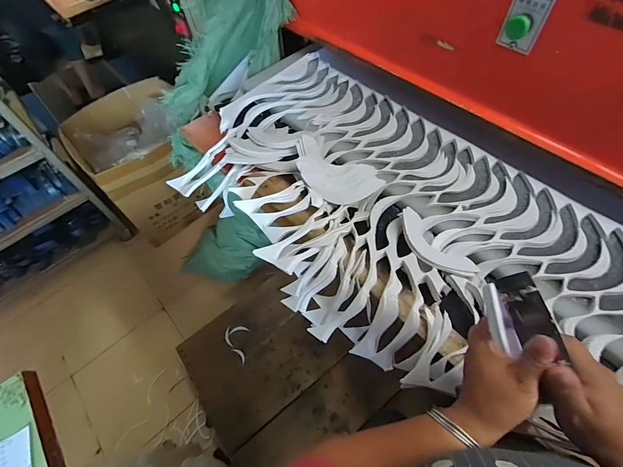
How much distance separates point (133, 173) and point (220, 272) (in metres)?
0.64

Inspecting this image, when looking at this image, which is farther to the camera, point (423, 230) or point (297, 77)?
point (297, 77)

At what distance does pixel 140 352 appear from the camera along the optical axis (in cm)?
154.5

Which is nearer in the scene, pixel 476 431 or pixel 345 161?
pixel 476 431

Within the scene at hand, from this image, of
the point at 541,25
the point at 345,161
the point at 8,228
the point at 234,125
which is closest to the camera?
the point at 541,25

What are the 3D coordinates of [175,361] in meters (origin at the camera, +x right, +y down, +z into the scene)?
(-0.646, 0.608, 1.518)

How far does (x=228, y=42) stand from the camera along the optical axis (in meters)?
0.93

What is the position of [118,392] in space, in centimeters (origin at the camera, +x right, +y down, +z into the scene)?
(-88.7, 73.2, 146.5)

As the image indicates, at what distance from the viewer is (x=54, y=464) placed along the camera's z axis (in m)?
0.72

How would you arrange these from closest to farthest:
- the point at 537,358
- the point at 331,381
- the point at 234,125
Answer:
1. the point at 537,358
2. the point at 234,125
3. the point at 331,381

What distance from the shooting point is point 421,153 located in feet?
2.39

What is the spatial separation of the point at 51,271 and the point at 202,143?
1.50 meters

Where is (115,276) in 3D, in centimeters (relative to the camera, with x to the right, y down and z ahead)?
(-111.9, 24.6, 181.9)

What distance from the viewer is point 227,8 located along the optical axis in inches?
33.80

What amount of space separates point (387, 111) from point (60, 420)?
180.4 centimetres

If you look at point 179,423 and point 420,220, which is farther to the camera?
point 179,423

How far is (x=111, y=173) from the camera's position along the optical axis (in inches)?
58.19

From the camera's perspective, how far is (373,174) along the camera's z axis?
688 millimetres

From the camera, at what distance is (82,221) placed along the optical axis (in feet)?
5.72

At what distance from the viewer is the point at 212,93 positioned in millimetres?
1035

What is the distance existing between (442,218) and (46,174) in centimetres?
176.2

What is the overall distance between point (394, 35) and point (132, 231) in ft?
5.75

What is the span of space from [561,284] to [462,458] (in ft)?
1.34
